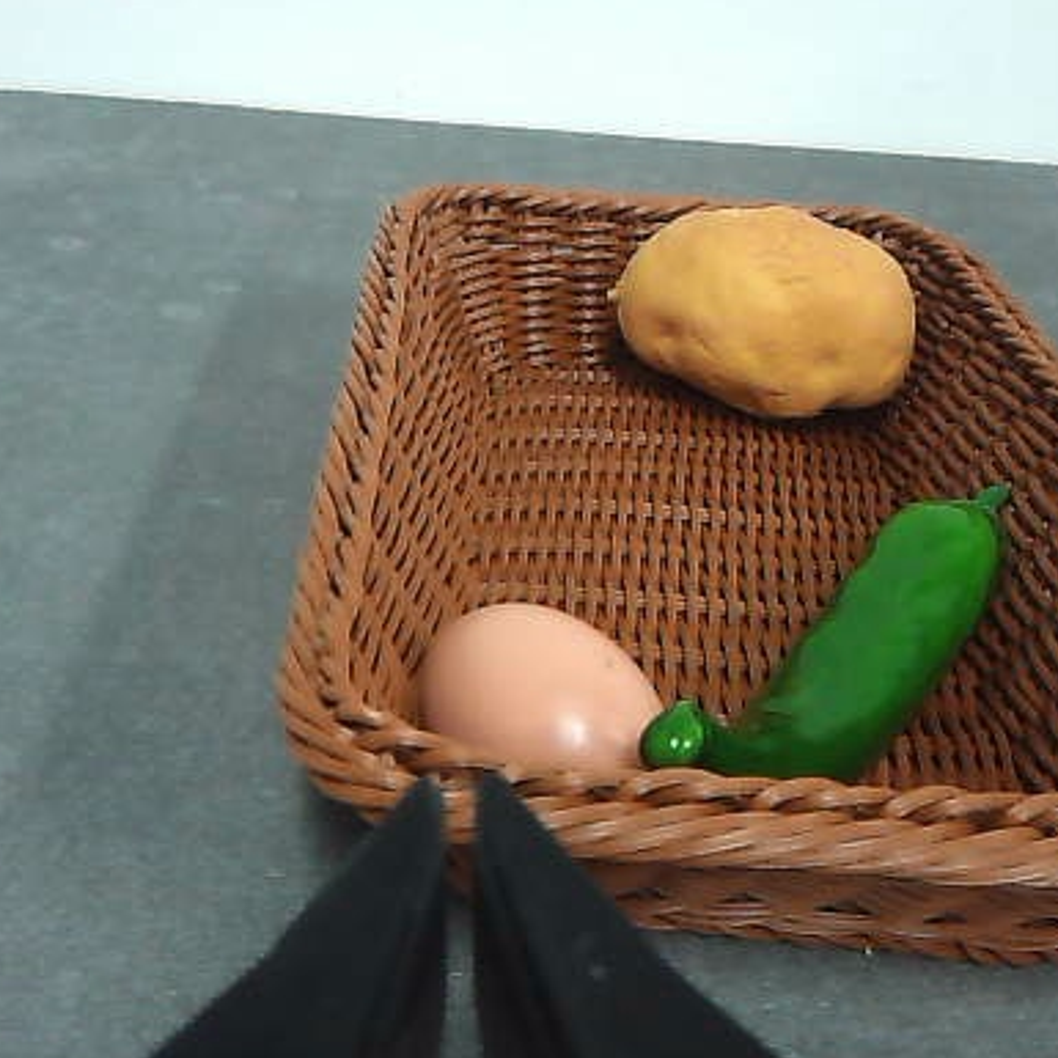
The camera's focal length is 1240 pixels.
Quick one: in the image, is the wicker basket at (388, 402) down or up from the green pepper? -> up
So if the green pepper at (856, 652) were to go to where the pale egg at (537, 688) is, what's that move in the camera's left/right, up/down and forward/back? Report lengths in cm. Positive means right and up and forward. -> -7.1, -0.4, -2.8
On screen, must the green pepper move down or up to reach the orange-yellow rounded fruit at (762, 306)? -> up
